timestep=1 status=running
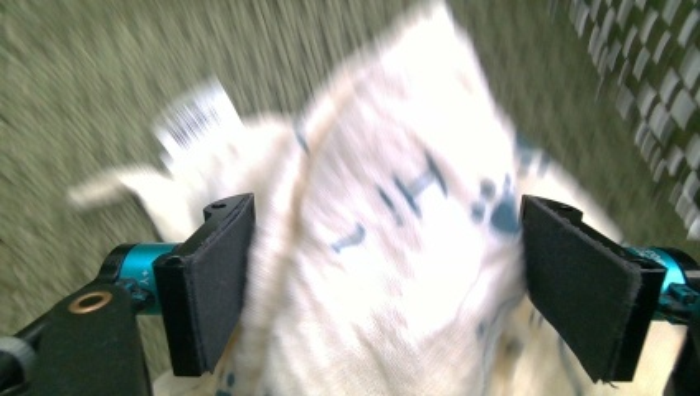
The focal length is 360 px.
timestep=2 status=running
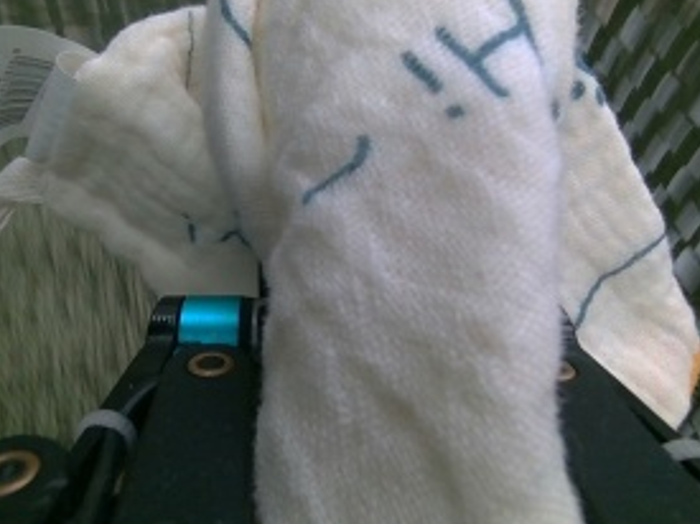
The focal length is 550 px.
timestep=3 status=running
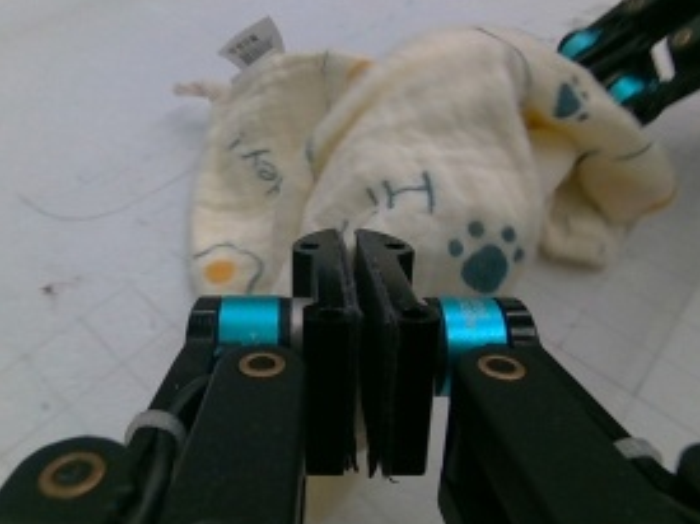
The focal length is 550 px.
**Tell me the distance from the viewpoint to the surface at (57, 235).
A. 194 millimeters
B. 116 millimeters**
A

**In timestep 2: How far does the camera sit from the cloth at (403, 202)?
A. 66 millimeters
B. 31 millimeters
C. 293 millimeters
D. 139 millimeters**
A

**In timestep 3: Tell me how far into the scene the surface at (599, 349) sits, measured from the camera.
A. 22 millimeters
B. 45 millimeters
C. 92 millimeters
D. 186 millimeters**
D

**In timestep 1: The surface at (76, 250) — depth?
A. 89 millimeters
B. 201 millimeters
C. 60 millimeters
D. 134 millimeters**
B

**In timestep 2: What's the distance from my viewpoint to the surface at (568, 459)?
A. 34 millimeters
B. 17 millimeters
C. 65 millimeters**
C

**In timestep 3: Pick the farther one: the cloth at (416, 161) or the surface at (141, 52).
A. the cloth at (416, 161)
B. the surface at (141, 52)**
B

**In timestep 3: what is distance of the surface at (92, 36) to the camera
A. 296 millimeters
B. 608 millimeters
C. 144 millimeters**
A

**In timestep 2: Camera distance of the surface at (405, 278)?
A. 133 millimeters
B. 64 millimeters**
B

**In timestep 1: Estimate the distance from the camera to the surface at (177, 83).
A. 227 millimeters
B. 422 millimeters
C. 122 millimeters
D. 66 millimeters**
A

